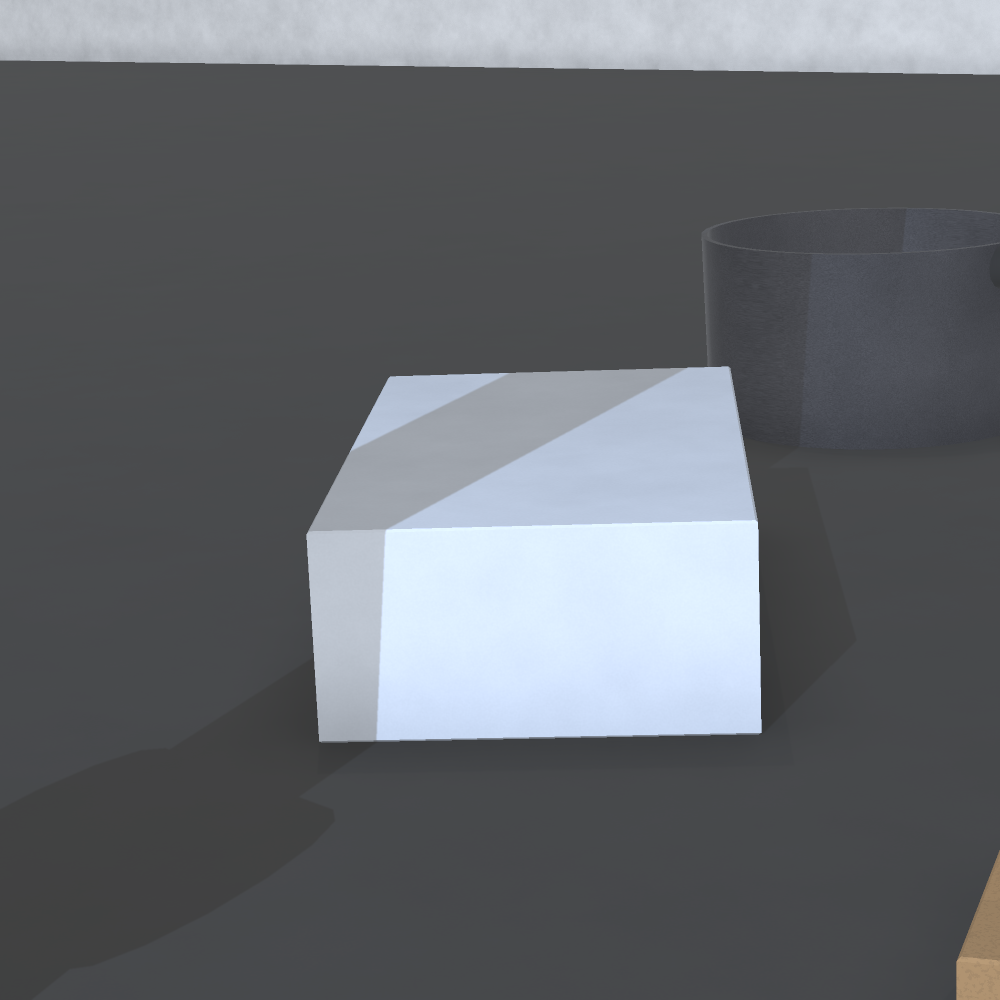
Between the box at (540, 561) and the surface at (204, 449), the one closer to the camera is the box at (540, 561).
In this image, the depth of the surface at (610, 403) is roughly 95.3 centimetres.
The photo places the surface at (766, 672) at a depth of 84.7 centimetres.
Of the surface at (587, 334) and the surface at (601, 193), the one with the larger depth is the surface at (601, 193).
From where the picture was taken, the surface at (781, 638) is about 88.5 centimetres away.
